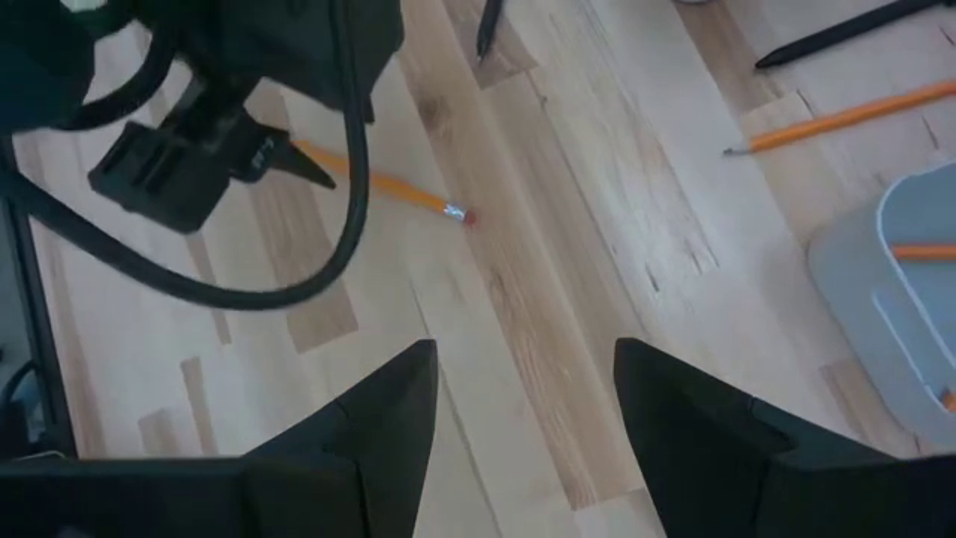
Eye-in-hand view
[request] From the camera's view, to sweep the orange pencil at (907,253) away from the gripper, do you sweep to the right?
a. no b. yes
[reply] b.
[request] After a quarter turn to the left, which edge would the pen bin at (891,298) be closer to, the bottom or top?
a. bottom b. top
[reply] b.
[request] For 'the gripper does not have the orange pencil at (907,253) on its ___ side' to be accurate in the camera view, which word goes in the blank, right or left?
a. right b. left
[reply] b.
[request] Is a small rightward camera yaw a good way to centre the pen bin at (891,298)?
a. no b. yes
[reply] b.
